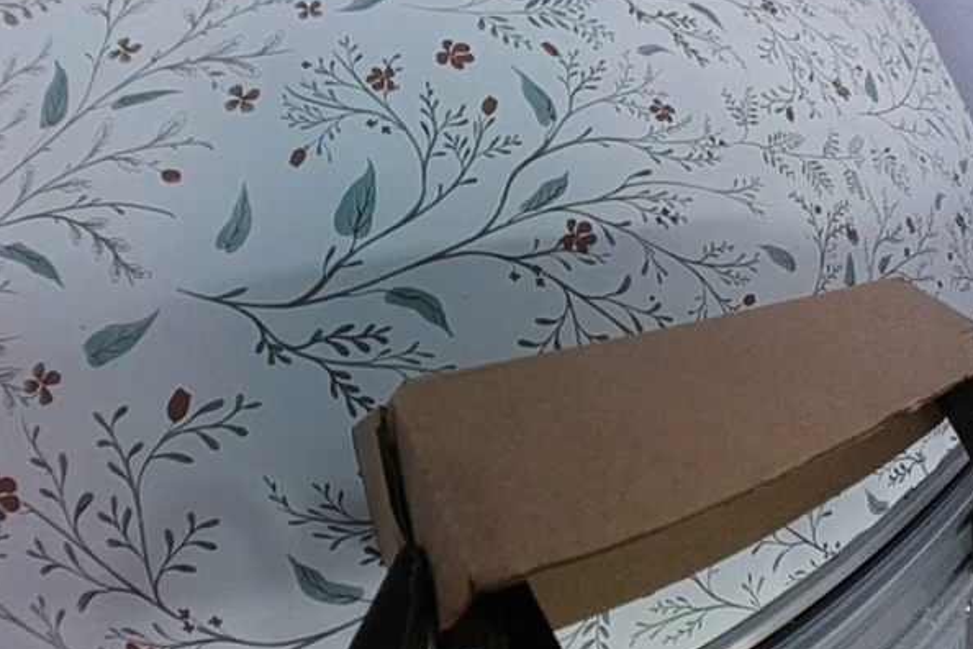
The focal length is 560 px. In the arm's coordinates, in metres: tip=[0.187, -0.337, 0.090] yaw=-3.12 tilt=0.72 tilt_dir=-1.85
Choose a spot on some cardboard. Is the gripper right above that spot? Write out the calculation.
Cardboard: at (595, 472)
Where the gripper would land: (455, 572)
Gap right in the image ~ 0.019 m
Gap up in the image ~ 0.020 m
Image right, in the arm's axes = (cos(yaw), sin(yaw)) = (cos(-3.12), sin(-3.12)) = (-1.000, -0.022)
Image up, in the arm's axes = (-sin(yaw), cos(yaw)) = (0.022, -1.000)
Move = gap right * image right + gap up * image up = 0.019 * (-1.000, -0.022) + 0.020 * (0.022, -1.000) = (-0.019, -0.020) m
New position = tip + move = (0.187, -0.337) + (-0.019, -0.020) = (0.168, -0.357) m
Distance to move = sqrt((-0.019)**2 + (-0.020)**2) = 0.028 m
Lined up (within 0.02 m)? 0.028 >= 0.02, so no
